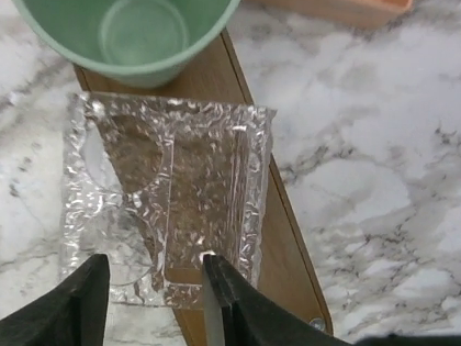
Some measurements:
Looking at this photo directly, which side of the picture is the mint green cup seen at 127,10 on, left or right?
left
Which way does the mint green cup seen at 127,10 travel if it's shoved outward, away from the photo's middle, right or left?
left
